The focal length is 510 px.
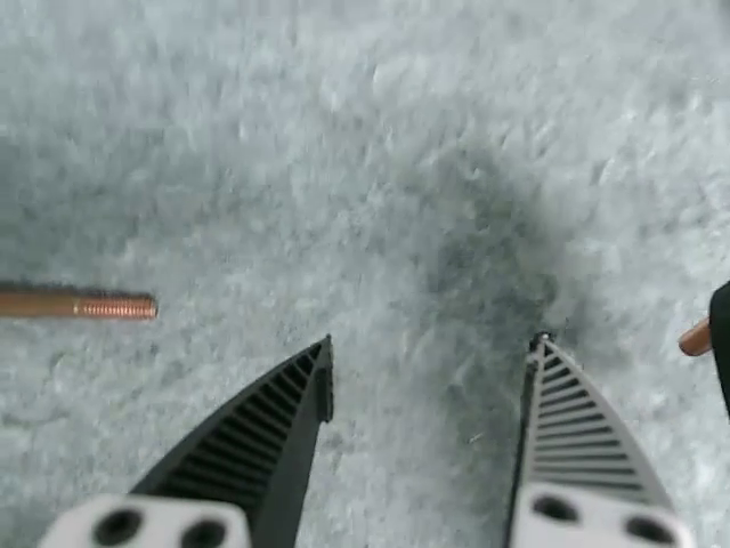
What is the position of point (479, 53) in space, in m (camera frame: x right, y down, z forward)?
(0.055, -0.106, 0.251)

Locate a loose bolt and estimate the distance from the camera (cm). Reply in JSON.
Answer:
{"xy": [74, 304], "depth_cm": 21.4}

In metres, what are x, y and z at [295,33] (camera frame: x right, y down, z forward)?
(-0.033, -0.110, 0.239)

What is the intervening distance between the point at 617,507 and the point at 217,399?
184 millimetres

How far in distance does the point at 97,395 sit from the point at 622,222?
0.253 metres

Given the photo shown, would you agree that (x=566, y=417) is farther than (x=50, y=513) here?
No

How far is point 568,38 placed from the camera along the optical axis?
0.845 feet

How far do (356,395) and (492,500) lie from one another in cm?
8.0

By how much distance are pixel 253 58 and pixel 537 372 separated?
19.4 cm

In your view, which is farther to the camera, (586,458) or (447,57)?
(447,57)

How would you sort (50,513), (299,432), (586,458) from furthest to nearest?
(50,513) > (299,432) > (586,458)

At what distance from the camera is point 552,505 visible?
7.4 cm

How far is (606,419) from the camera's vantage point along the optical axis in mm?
93

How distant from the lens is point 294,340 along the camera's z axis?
23.0cm

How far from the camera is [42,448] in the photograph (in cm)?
21.3

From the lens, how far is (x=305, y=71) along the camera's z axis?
23.8 centimetres

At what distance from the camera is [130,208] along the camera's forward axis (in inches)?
8.81

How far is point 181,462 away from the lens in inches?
3.39
